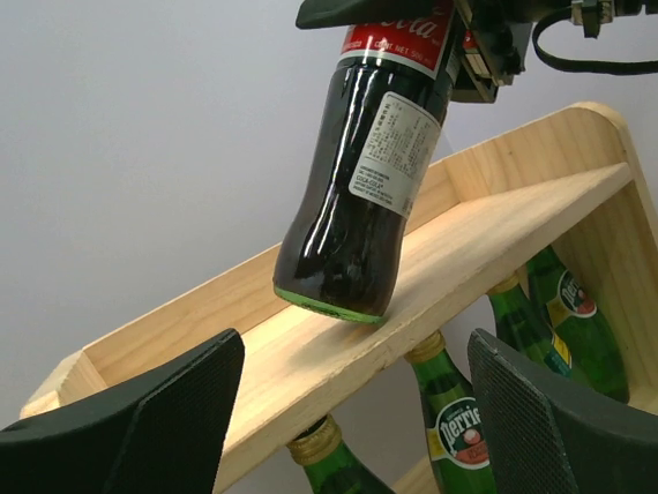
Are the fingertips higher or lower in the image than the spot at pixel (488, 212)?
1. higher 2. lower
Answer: 2
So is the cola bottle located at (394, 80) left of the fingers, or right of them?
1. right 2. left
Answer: 1
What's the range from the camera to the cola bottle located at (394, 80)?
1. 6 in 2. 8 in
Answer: 2
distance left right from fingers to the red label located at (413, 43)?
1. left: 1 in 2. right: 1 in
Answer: 2
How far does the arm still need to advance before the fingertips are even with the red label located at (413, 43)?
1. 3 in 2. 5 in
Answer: 2
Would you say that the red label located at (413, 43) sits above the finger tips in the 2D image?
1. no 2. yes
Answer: 2
